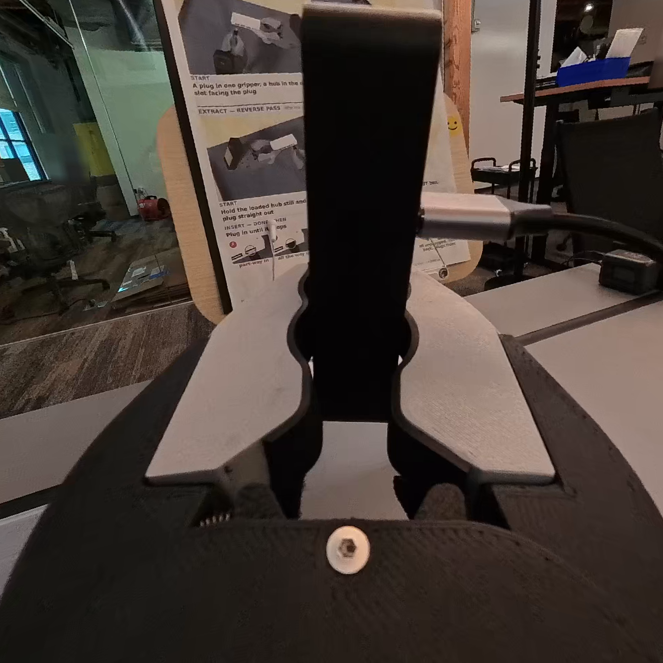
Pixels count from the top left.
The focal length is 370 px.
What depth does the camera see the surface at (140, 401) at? Around 0.081m
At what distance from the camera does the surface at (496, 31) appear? Around 4.151m
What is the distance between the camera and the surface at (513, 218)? Around 0.081m
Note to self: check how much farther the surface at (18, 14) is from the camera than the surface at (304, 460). Around 4.489m
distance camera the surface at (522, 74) Around 4.439m
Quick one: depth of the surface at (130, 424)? Around 0.077m
